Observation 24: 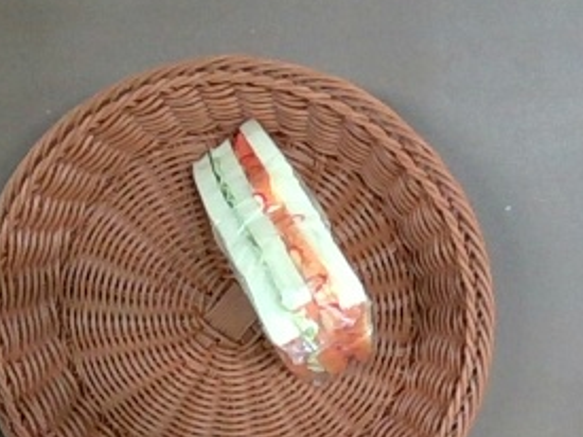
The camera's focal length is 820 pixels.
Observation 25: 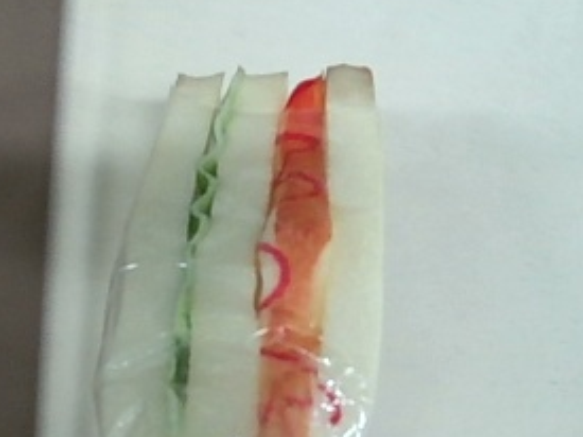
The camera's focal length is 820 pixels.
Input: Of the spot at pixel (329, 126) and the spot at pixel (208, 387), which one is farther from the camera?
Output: The spot at pixel (329, 126) is the farther one.
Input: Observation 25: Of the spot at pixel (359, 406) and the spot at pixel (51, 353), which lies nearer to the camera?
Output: The spot at pixel (359, 406), it seems.
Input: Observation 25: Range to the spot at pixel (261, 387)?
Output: Estimated at 140 mm.
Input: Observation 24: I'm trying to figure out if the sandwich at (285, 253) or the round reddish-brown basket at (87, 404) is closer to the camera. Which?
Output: The sandwich is nearer.
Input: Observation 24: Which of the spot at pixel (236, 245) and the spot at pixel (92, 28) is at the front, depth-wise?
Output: The spot at pixel (236, 245), by the look of it.
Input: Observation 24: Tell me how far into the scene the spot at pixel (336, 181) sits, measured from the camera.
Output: Depth: 491 mm.
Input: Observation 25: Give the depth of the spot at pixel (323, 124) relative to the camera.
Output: 168 mm.
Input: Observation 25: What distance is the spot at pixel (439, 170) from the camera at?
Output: Close to 260 mm.
